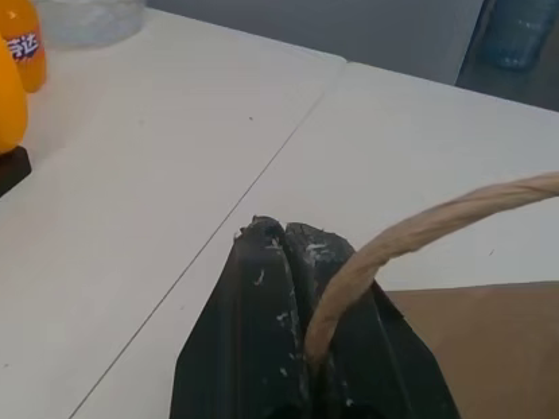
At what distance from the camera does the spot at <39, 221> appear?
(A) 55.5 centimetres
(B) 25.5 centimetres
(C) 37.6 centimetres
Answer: C
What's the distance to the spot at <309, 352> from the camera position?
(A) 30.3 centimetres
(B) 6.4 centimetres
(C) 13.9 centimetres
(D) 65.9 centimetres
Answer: B
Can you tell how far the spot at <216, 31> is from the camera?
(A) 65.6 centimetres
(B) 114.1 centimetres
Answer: A
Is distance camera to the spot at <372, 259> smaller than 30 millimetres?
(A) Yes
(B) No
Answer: B
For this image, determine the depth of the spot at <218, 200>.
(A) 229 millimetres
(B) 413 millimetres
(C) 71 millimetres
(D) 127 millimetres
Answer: B
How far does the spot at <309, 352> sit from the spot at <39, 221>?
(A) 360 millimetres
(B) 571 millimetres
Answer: A
